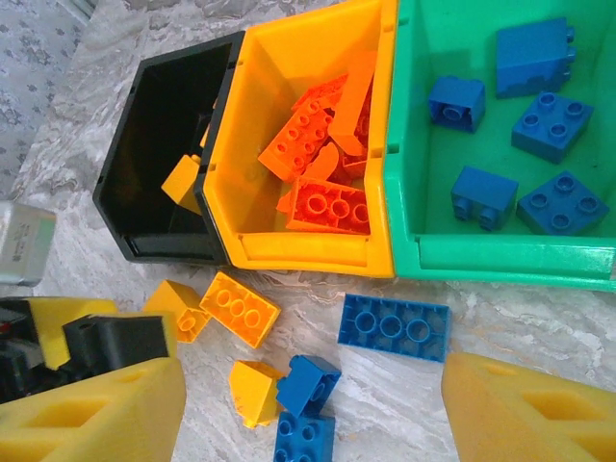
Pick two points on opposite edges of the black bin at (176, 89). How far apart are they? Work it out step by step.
Actual size ≈ 18.3 cm
Edge pixels: (159, 261), (173, 52)
Apparent size = sqrt((173 - 159)^2 + (261 - 52)^2) = 209 px
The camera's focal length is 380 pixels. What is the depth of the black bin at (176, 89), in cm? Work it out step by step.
Distance from the camera = focal length * actual size / apparent size = 380 * 18.3 / 209 = 33.3 cm
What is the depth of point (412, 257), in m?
0.21
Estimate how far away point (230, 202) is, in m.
0.26
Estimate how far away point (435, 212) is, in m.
0.26
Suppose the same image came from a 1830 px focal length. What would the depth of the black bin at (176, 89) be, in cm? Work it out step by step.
Distance from the camera = focal length * actual size / apparent size = 1830 * 18.3 / 209 = 160.2 cm
